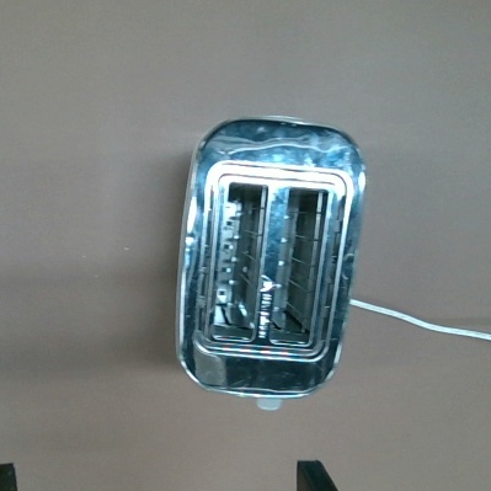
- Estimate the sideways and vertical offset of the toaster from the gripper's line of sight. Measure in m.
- 0.087 m right, then 0.036 m up.
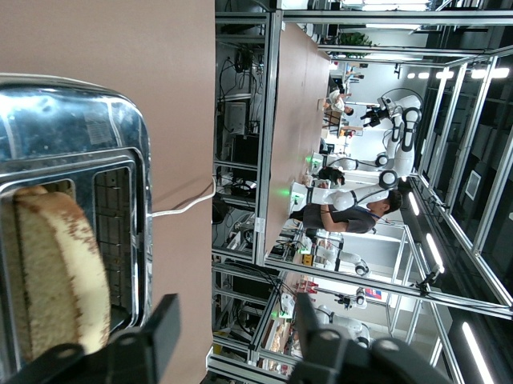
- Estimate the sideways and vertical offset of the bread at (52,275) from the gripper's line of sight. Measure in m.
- 0.095 m left, then 0.018 m up.
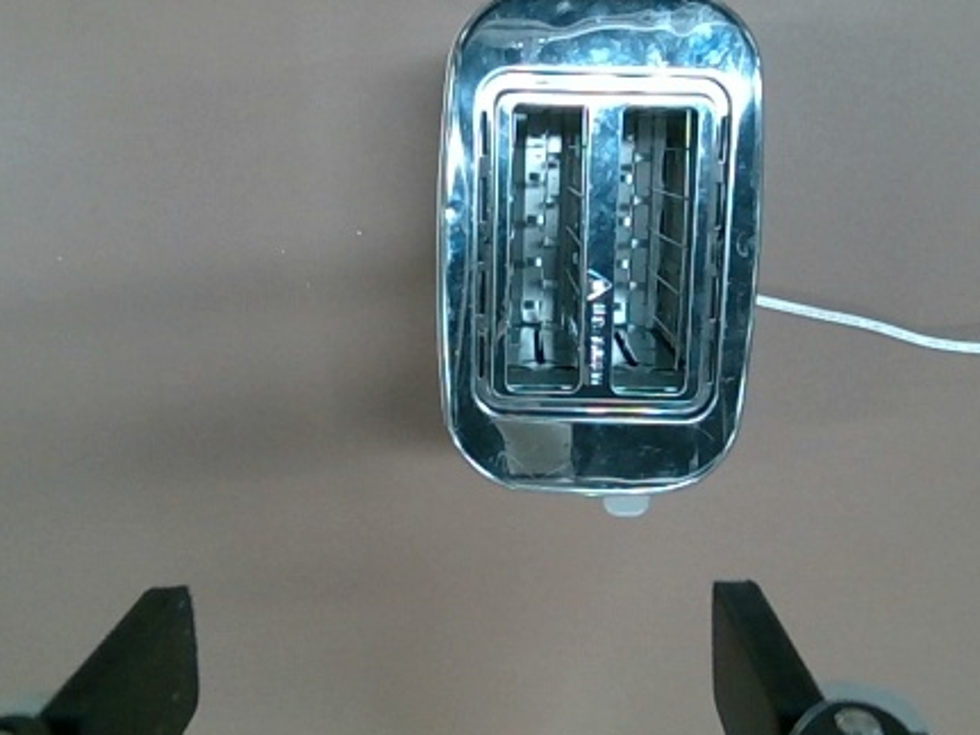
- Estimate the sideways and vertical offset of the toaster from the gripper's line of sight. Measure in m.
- 0.056 m right, then 0.035 m up.
